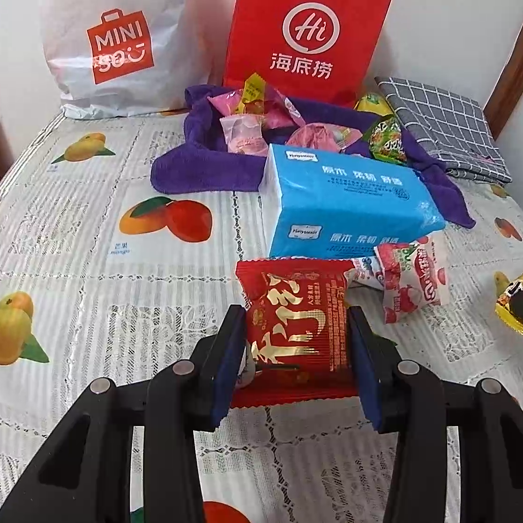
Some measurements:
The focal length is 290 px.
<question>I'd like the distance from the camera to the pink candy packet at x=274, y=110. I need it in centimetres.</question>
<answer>33.7 cm</answer>
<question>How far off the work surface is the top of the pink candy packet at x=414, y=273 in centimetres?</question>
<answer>3.7 cm</answer>
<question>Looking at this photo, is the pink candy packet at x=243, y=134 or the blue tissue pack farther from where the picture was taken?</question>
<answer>the pink candy packet</answer>
